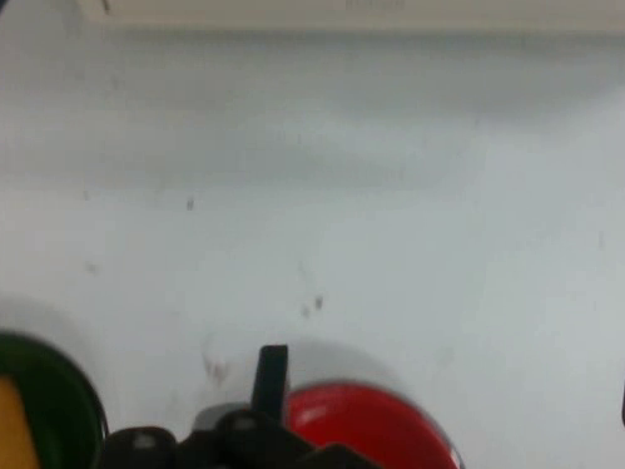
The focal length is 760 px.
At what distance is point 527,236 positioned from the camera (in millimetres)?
557

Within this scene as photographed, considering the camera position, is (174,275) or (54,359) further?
(174,275)

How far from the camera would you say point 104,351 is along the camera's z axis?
51.7cm

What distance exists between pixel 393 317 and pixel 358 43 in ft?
0.748

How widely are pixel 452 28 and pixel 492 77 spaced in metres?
0.051

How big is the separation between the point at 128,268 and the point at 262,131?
144 mm

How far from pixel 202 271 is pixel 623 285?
30.2 centimetres

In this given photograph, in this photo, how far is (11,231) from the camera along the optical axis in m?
0.543

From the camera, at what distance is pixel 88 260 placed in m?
0.538

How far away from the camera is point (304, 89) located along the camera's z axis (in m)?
0.592

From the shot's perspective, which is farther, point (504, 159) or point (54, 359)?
point (504, 159)

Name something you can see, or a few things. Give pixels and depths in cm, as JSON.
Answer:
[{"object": "red bowl", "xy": [368, 425], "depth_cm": 47.1}]

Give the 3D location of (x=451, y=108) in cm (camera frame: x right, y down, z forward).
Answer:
(10.9, -9.9, 59.3)

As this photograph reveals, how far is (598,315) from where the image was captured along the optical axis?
1.767 feet

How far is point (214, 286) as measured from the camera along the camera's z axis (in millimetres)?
535

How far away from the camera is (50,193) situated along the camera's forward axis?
55.5cm

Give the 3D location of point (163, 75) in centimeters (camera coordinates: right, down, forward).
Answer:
(-11.6, -12.4, 59.3)
